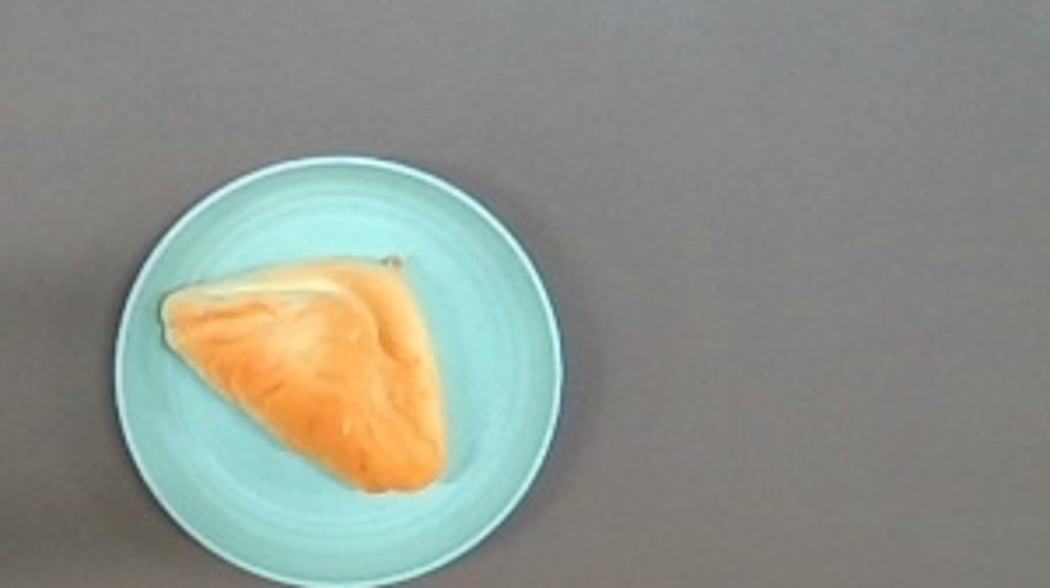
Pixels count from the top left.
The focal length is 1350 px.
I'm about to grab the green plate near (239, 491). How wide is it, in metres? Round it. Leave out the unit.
0.20
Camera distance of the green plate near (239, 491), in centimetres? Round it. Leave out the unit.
63
